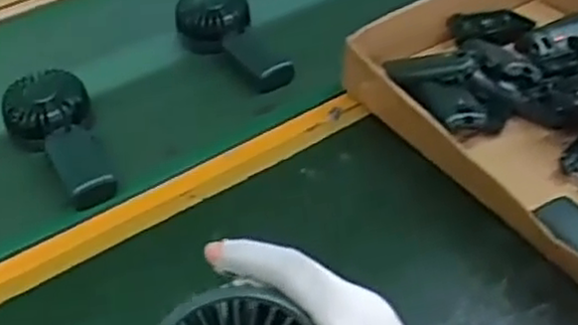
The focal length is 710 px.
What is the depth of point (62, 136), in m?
0.665
